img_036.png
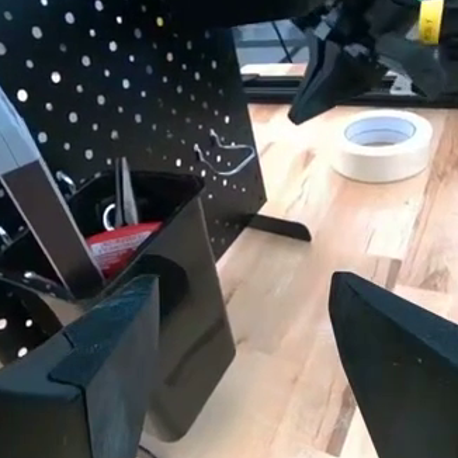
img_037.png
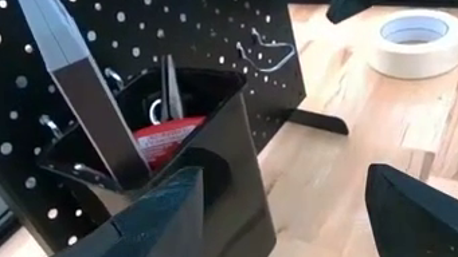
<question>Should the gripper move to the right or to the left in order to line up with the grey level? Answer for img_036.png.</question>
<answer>left</answer>
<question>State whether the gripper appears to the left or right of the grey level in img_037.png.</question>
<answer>right</answer>
